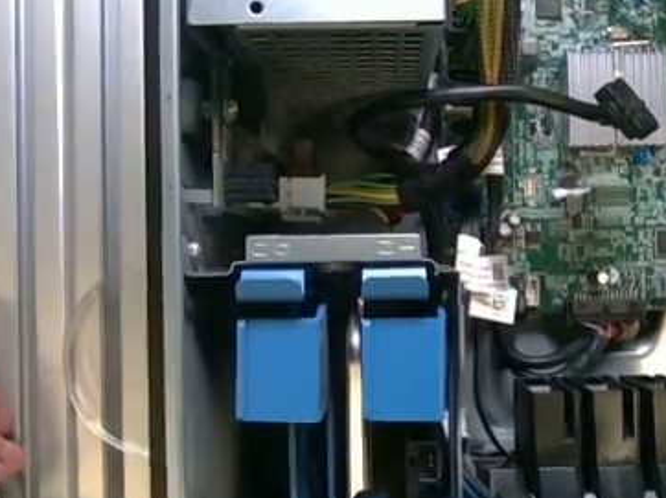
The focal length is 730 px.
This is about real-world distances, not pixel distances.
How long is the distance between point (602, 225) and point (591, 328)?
4.6 centimetres

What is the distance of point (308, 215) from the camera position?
24.4 cm

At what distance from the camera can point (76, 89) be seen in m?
0.355

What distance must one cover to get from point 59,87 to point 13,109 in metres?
0.025

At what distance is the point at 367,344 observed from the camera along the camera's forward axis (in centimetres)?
18.2

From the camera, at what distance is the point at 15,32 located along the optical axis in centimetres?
35.7

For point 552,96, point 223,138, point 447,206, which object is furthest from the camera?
point 447,206

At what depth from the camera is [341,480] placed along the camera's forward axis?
19.8 centimetres

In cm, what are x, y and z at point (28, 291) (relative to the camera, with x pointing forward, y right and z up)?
(35.6, -14.5, -2.0)

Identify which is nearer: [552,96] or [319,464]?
[319,464]

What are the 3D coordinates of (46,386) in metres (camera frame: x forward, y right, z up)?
(0.355, -0.135, -0.066)

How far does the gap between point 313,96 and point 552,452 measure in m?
0.146

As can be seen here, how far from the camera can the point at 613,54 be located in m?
0.304

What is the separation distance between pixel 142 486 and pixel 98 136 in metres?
0.168

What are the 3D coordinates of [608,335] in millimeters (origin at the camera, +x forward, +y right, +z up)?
(303, 118, -37)

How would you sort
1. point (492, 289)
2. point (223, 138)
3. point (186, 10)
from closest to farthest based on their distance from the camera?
point (186, 10) → point (223, 138) → point (492, 289)

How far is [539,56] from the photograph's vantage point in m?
0.313

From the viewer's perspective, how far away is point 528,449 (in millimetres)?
247

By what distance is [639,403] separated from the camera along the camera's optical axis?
0.242m

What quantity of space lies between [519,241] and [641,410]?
97 millimetres

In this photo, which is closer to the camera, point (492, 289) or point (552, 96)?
point (552, 96)

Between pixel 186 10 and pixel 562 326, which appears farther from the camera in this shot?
pixel 562 326

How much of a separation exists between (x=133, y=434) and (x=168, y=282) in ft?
0.671
